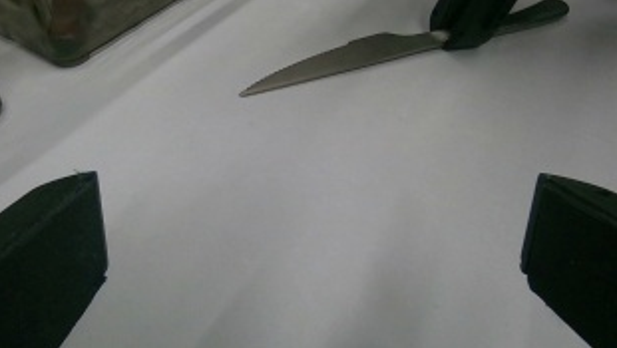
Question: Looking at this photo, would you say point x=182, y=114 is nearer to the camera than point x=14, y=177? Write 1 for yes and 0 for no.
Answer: 0

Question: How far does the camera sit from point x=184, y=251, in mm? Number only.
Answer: 149

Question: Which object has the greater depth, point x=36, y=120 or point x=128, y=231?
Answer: point x=36, y=120

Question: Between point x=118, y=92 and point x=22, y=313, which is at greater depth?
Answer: point x=118, y=92

